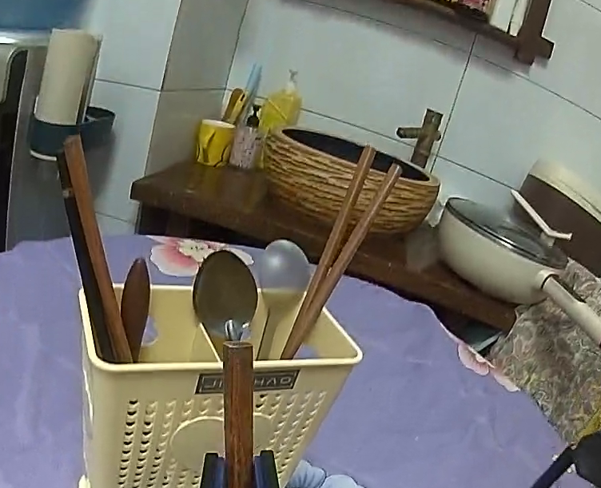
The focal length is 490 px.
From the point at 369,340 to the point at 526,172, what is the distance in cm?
90.0

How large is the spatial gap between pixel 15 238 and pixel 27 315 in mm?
509

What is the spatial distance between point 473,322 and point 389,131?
0.574 meters

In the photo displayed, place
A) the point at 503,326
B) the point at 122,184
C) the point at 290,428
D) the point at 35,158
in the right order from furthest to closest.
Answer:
1. the point at 122,184
2. the point at 503,326
3. the point at 35,158
4. the point at 290,428

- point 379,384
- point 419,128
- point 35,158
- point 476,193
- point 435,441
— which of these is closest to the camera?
point 435,441

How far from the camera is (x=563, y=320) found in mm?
859

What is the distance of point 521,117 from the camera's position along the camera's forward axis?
1198 mm

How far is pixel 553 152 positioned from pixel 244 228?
87.9cm

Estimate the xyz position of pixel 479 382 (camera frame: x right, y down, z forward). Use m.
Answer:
(0.229, 0.165, 0.571)

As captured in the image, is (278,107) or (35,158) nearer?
(35,158)

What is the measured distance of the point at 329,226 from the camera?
0.960m

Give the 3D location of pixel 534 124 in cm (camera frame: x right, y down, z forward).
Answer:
(62.9, -34.5, 119.6)

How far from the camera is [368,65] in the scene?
4.038 feet

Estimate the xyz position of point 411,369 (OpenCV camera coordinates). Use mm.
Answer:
(132, 142, 552)

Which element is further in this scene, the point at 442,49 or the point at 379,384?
the point at 442,49

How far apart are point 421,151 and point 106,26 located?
0.778 m

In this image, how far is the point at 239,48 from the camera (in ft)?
4.142

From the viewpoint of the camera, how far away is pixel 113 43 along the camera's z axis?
91.1 centimetres

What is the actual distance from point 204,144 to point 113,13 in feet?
1.319

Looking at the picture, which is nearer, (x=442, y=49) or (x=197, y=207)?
(x=197, y=207)

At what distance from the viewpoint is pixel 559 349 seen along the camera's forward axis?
0.855 m

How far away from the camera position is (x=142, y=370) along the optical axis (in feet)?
0.634

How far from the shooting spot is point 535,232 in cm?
98.0
